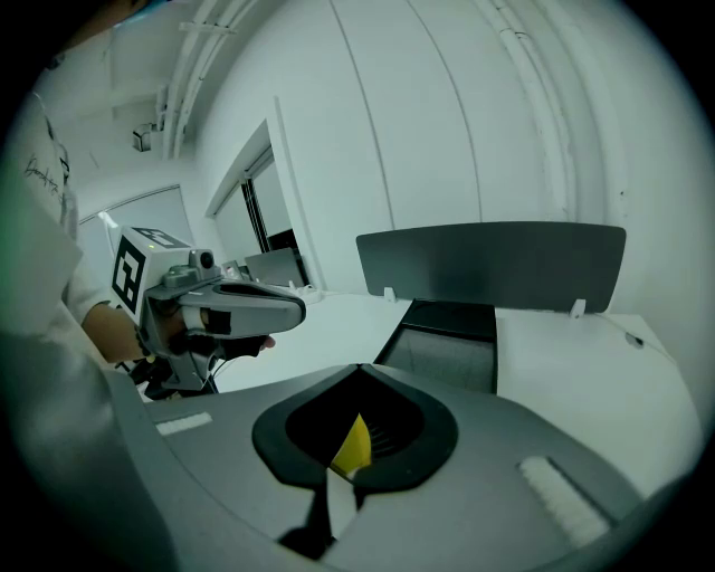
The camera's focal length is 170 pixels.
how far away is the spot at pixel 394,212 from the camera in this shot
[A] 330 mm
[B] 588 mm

[B]

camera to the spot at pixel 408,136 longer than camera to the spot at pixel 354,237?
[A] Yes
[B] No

[B]

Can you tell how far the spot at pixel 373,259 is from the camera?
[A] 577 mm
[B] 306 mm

[A]

